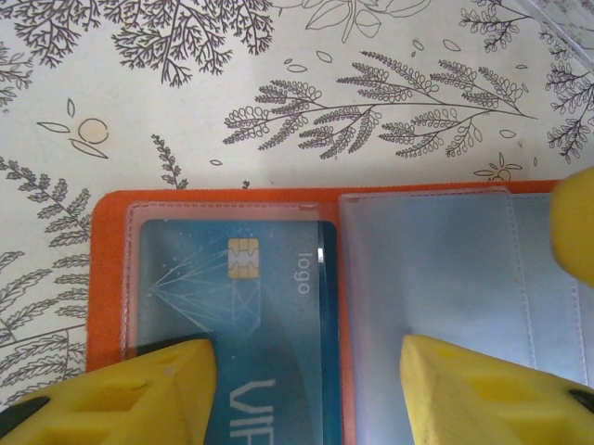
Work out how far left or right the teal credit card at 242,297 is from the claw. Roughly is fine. left by 2 cm
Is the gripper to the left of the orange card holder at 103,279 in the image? no
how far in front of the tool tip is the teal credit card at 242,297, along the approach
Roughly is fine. 1 cm
